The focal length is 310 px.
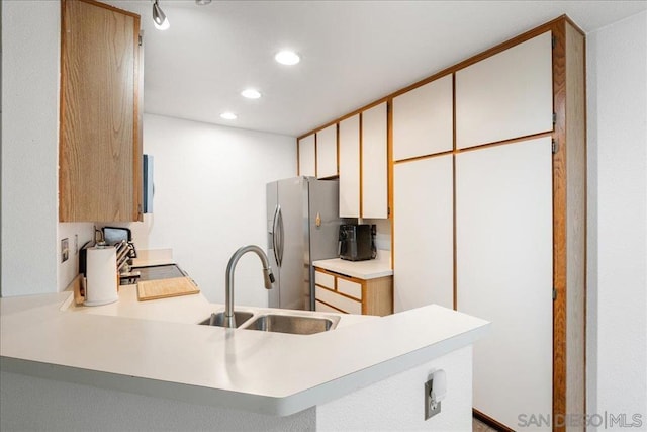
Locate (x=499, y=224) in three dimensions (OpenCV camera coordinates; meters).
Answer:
(1.06, 0.05, 1.88)

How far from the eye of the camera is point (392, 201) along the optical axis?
2.67 meters

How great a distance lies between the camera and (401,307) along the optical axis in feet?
8.39

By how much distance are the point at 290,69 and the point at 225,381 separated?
2.08m

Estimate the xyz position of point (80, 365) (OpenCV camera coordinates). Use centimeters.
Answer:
(-52, 32, 68)

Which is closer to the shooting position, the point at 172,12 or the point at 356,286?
the point at 172,12

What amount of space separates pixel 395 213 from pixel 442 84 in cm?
102

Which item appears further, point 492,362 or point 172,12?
point 492,362

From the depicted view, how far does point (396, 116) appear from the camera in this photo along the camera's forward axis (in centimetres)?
259

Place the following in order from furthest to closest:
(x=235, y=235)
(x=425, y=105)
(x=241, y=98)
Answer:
(x=235, y=235) → (x=241, y=98) → (x=425, y=105)

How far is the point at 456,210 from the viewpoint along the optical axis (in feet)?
6.97

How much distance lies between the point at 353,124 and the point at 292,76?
38.8 inches

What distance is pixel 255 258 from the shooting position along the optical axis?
384 cm

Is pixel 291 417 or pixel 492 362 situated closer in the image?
pixel 291 417

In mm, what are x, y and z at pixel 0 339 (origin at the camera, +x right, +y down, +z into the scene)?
(-839, 320, 815)

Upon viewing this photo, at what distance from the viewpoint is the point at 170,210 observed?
131 inches

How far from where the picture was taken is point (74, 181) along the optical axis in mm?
1323

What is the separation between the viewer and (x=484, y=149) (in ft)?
6.41

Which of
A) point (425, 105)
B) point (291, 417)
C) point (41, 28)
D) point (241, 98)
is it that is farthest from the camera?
point (241, 98)

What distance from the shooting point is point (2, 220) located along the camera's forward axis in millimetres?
1106

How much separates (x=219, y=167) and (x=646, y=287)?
11.8ft

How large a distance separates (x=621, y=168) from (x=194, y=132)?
11.6 ft

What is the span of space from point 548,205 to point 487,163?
423mm
